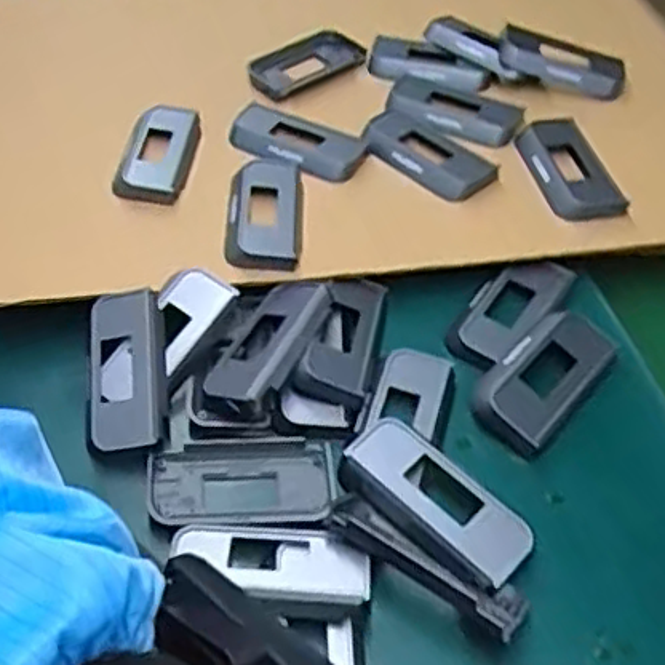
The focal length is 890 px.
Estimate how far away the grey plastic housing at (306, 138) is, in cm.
49.2
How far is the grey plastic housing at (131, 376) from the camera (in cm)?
38.7
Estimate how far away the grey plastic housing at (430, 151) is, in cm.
48.6
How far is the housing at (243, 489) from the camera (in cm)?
36.4
